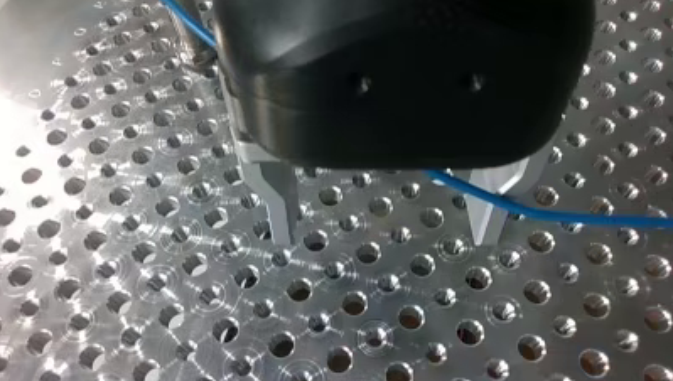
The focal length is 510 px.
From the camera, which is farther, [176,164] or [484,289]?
[176,164]

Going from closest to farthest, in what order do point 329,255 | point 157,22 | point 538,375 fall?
point 538,375, point 329,255, point 157,22

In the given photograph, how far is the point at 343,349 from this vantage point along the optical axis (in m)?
0.170

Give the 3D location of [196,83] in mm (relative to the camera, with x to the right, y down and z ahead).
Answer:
(-63, -48, 234)

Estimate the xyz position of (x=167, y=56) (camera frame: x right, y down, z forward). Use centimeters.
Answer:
(-7.9, -6.2, 24.4)

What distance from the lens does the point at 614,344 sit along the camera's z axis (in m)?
0.167

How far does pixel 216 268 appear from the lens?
18.7 centimetres

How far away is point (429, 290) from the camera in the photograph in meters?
0.179

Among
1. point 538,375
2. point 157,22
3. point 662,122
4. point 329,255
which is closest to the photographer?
point 538,375

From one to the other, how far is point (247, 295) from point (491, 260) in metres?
0.089

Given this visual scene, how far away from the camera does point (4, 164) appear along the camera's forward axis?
21.6cm

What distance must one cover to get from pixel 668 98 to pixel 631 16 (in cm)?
5.1

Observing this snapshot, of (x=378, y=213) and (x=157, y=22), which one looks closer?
(x=378, y=213)

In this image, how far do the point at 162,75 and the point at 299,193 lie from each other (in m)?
0.091

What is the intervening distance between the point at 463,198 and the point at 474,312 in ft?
0.150

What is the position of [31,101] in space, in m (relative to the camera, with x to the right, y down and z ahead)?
(-0.136, -0.039, 0.233)

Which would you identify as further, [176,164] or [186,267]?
[176,164]

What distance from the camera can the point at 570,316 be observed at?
17.2cm

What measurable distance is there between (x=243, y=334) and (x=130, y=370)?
0.038m

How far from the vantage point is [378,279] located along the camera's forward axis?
0.182 m

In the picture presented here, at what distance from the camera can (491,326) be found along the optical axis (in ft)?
0.563

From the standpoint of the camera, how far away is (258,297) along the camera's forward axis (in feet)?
0.594

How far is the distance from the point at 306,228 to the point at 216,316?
0.045m
